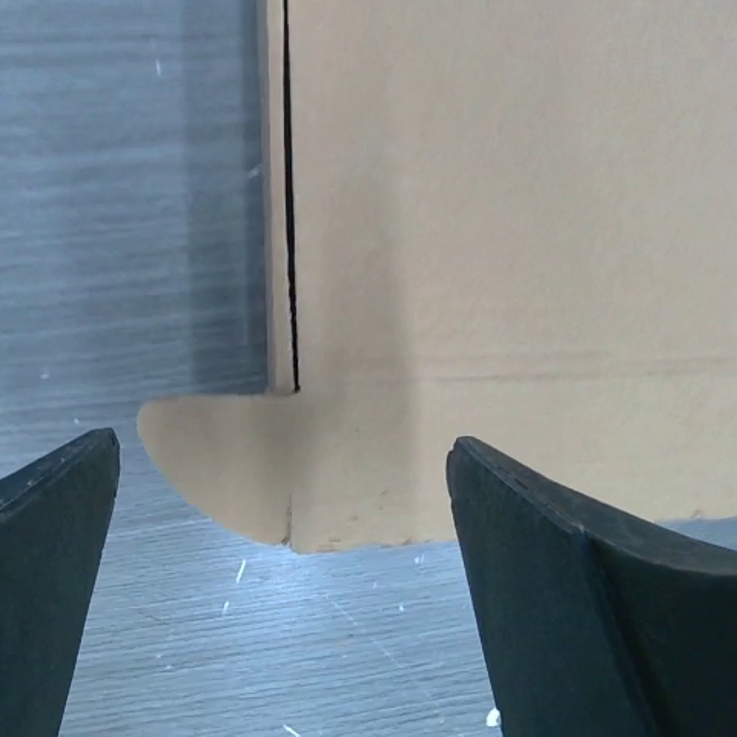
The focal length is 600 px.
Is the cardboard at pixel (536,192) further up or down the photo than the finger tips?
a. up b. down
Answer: a. up
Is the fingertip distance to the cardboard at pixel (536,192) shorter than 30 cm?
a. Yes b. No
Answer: a. Yes
